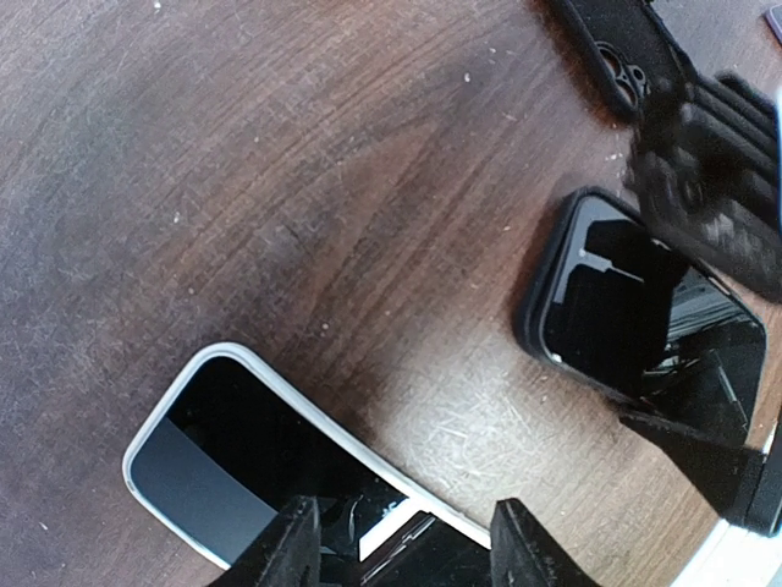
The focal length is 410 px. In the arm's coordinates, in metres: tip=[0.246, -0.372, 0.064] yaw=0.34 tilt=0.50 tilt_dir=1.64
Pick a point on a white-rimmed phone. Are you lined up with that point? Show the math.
White-rimmed phone: pixel (232, 443)
Where the gripper would land: (388, 466)
Gap right in the image ≈ -0.054 m
Gap up in the image ≈ 0.007 m
Image right, in the arm's axes = (cos(yaw), sin(yaw)) = (cos(0.34), sin(0.34)) = (0.943, 0.333)
Image up, in the arm's axes = (-sin(yaw), cos(yaw)) = (-0.333, 0.943)
Move = gap right × image right + gap up × image up = -0.054 × (0.943, 0.333) + 0.007 × (-0.333, 0.943) = (-0.053, -0.011) m
New position = tip + move = (0.246, -0.372) + (-0.053, -0.011) = (0.193, -0.383) m
Length of the move = √((-0.053)² + (-0.011)²) = 0.054 m
Lined up (within 0.02 m)? 0.054 ≥ 0.02, so no
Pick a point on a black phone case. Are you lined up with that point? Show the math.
Black phone case: pixel (628, 49)
Where the gripper would land: (388, 466)
Gap right in the image ≈ 0.124 m
Gap up in the image ≈ 0.191 m
Image right, in the arm's axes = (cos(yaw), sin(yaw)) = (cos(0.34), sin(0.34)) = (0.943, 0.333)
Image up, in the arm's axes = (-sin(yaw), cos(yaw)) = (-0.333, 0.943)
Move = gap right × image right + gap up × image up = 0.124 × (0.943, 0.333) + 0.191 × (-0.333, 0.943) = (0.053, 0.221) m
New position = tip + move = (0.246, -0.372) + (0.053, 0.221) = (0.299, -0.151) m
Length of the move = √(0.053² + 0.221²) = 0.227 m
Lined up (within 0.02 m)? 0.227 ≥ 0.02, so no
